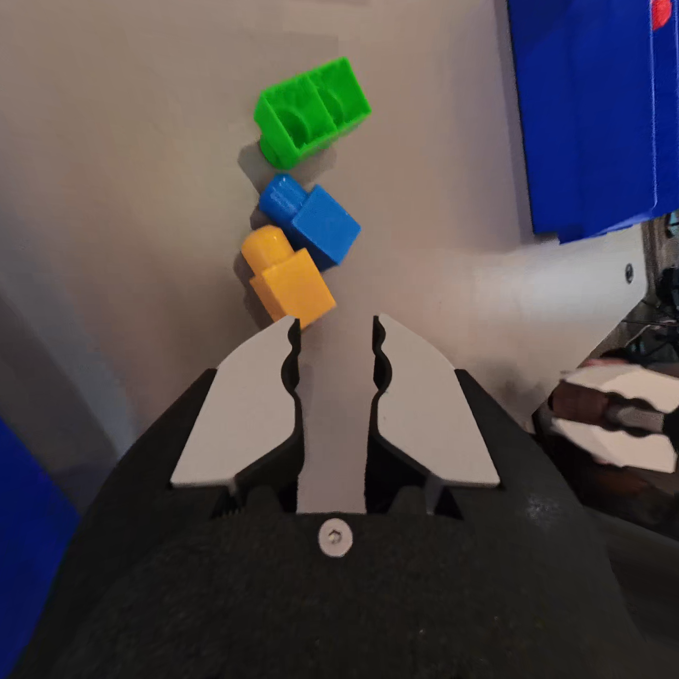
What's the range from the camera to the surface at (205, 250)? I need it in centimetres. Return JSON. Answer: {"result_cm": 16.7}
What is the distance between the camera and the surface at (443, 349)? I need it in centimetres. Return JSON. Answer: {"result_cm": 26.9}
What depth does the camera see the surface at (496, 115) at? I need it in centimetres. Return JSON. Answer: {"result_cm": 29.6}
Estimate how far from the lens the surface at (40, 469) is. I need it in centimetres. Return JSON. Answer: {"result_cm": 13.0}
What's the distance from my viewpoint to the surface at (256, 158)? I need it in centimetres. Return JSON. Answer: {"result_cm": 17.9}
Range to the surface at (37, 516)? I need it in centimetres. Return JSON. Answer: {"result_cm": 10.8}
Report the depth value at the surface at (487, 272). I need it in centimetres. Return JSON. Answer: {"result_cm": 29.8}
